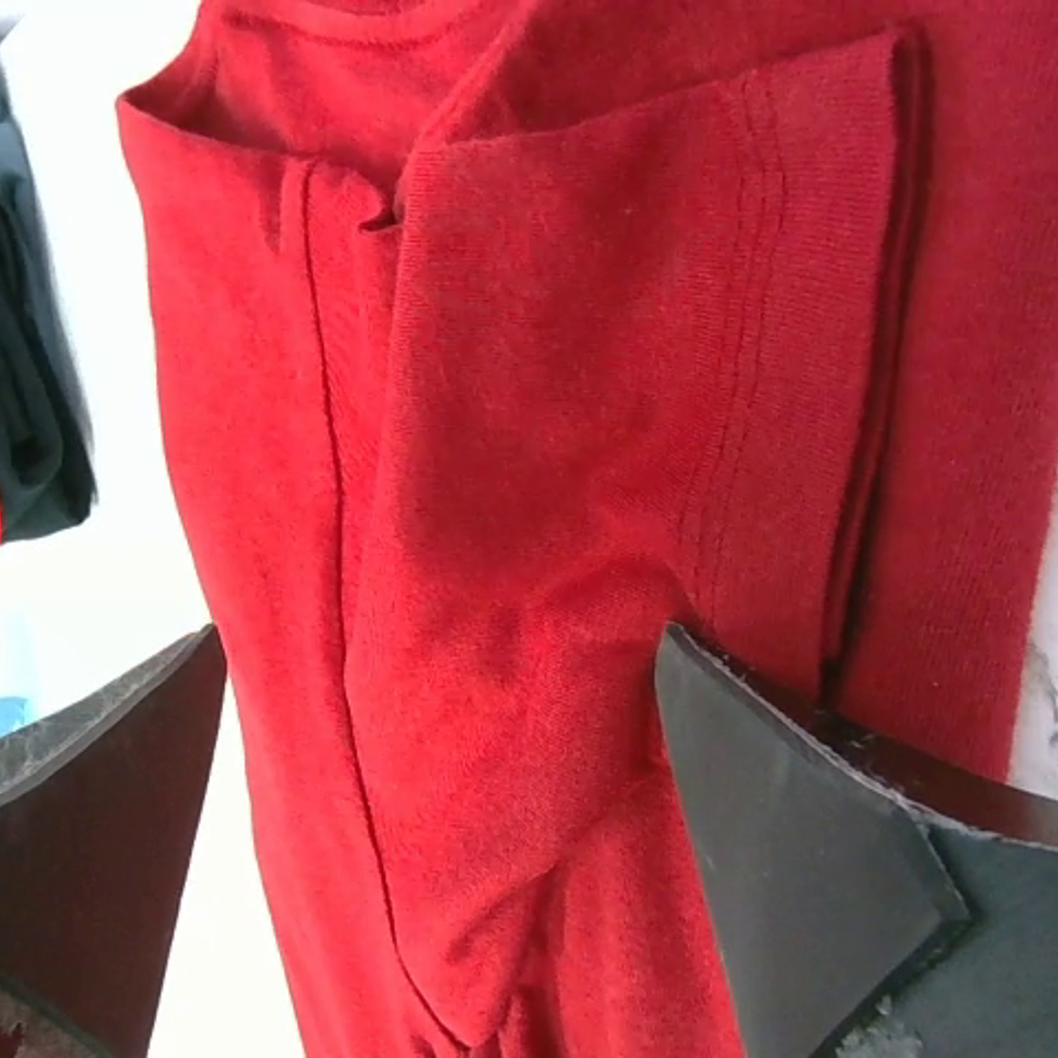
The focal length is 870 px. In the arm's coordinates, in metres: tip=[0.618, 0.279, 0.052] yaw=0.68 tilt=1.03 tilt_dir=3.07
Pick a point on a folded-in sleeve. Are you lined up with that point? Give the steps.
Folded-in sleeve: pixel (441, 660)
Going straight down, the gripper lands at: (453, 647)
Error right in the picture ≈ -0.003 m
Error up in the picture ≈ -0.002 m
Picture right, in the arm's axes = (cos(yaw), sin(yaw)) = (cos(0.68), sin(0.68)) = (0.778, 0.629)
Picture up, in the arm's axes = (-sin(yaw), cos(yaw)) = (-0.629, 0.778)
Move = error right · picture right + error up · picture up = -0.003 · (0.778, 0.629) + (-0.002) · (-0.629, 0.778) = (-0.001, -0.003) m
Goal = tip + move = (0.618, 0.279) + (-0.001, -0.003) = (0.617, 0.276) m
Length of the move = √((-0.001)² + (-0.003)²) = 0.003 m
Lined up (within 0.02 m)? 0.003 < 0.02, so yes
